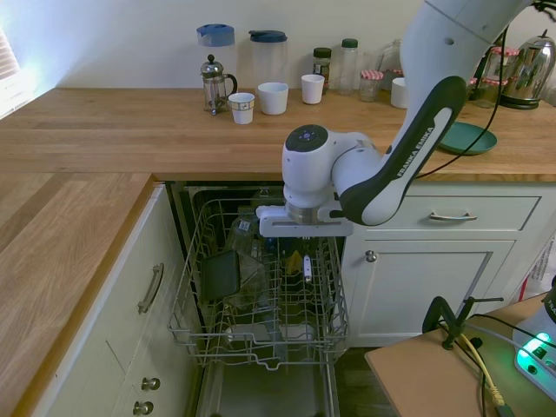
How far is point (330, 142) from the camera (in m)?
0.548
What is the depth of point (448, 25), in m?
0.420
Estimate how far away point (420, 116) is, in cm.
45.2
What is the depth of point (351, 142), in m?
0.573
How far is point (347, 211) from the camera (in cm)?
54.3
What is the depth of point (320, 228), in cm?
70.6
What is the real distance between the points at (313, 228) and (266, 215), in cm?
10.1
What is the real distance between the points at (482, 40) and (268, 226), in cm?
46.3
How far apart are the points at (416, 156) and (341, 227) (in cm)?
25.2
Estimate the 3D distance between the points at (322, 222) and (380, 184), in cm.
21.1
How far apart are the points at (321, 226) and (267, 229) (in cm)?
11.4
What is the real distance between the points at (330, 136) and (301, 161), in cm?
6.1
